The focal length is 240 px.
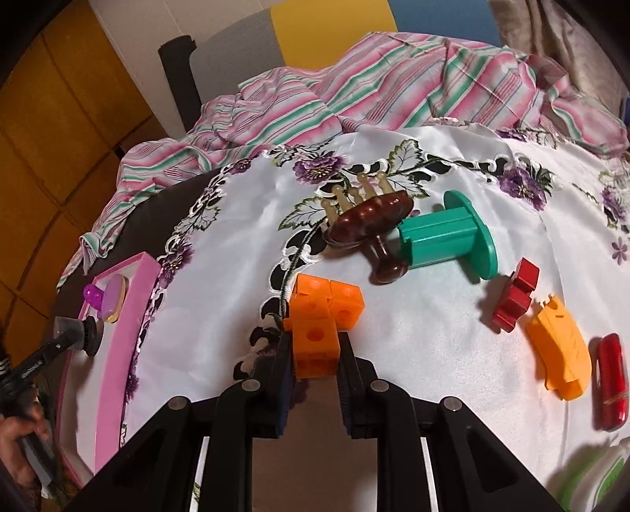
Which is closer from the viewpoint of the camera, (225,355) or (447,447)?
(447,447)

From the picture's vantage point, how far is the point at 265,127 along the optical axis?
44.0 cm

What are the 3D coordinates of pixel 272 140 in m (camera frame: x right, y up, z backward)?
(-0.084, 0.278, -0.439)

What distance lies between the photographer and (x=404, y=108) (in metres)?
0.36

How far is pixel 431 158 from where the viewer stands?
0.681ft

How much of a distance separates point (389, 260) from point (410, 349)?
0.191ft

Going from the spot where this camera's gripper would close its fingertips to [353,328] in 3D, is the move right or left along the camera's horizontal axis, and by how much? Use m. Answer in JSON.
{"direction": "right", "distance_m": 0.024}

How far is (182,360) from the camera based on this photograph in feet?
0.56

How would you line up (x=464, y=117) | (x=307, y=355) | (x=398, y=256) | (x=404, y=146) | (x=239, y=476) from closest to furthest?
(x=239, y=476) → (x=307, y=355) → (x=398, y=256) → (x=404, y=146) → (x=464, y=117)

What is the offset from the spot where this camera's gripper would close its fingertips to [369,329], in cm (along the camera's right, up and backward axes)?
(3.4, 0.4, -1.5)

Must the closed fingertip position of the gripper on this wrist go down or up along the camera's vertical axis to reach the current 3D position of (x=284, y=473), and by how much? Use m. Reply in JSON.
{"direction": "down", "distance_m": 0.080}

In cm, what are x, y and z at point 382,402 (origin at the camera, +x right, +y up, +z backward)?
(2.3, -4.3, -7.1)

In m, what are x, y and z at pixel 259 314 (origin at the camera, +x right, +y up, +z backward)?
(-0.040, -0.028, -0.173)

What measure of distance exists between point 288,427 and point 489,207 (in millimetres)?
231

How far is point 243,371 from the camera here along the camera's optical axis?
0.15 meters

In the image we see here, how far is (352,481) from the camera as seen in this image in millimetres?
95

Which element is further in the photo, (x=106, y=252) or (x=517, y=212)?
(x=106, y=252)

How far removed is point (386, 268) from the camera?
0.492 ft

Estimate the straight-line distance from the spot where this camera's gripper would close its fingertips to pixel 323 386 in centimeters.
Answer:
2.9

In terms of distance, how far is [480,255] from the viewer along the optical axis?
0.13 meters

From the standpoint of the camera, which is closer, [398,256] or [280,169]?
[398,256]

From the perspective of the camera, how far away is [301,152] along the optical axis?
0.934 feet

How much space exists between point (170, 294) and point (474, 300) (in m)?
0.26

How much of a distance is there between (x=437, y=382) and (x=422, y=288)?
63 millimetres

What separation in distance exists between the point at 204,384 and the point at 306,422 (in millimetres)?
83

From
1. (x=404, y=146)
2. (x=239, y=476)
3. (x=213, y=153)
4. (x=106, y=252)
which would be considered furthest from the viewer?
(x=213, y=153)

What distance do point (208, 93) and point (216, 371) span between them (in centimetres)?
97.1
